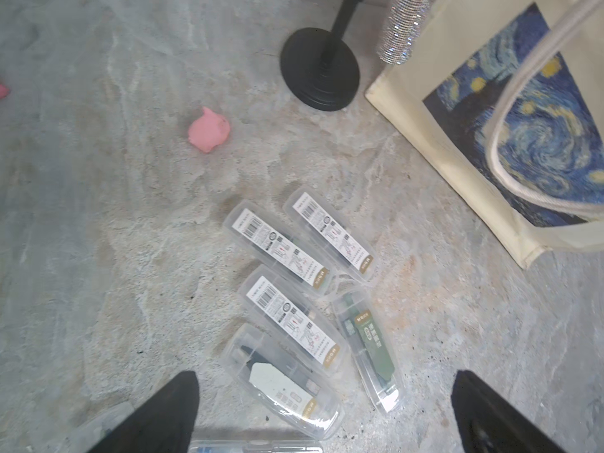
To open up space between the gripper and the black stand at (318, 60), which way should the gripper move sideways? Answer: right
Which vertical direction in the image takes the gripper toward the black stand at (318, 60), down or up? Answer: up
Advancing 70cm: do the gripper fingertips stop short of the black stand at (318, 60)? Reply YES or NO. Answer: NO
